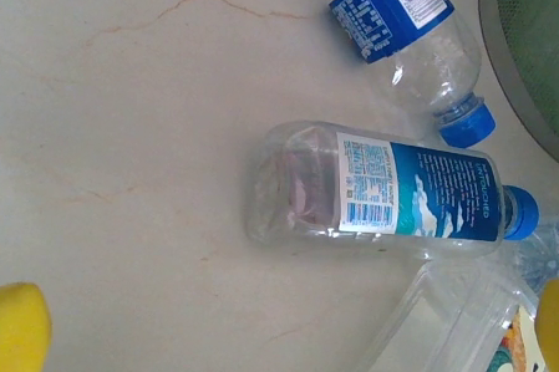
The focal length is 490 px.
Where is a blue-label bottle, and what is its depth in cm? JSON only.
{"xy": [382, 188], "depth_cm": 20.2}
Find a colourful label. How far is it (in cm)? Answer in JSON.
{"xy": [516, 368], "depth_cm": 19.7}
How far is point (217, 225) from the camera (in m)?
0.214
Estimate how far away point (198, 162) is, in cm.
21.9
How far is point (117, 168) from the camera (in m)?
0.199
